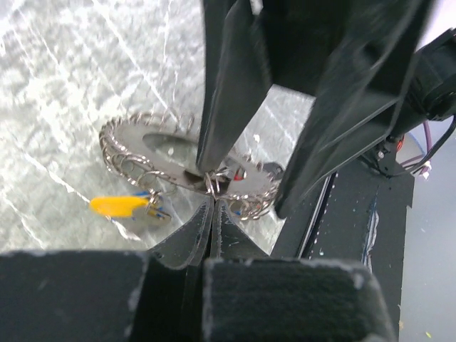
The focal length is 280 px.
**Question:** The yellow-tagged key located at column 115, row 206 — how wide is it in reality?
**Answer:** roughly 1.6 cm

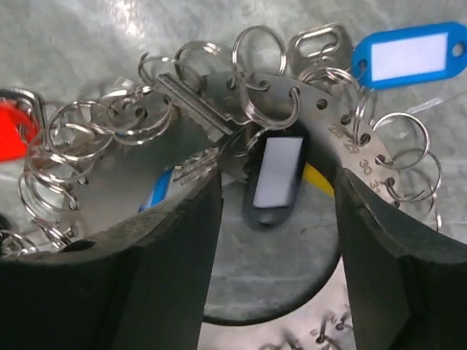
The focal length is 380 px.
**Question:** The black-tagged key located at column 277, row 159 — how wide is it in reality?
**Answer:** roughly 2.2 cm

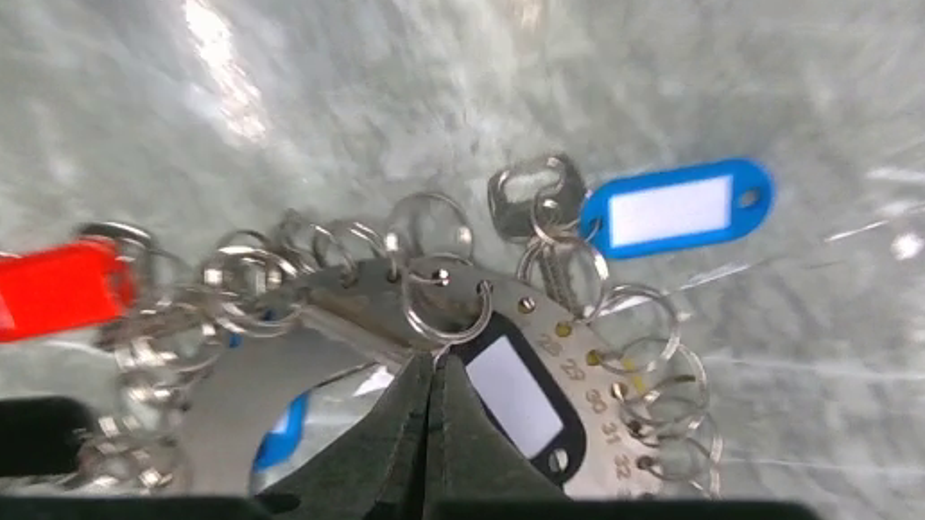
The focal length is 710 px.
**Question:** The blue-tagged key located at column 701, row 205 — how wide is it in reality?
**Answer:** roughly 2.0 cm

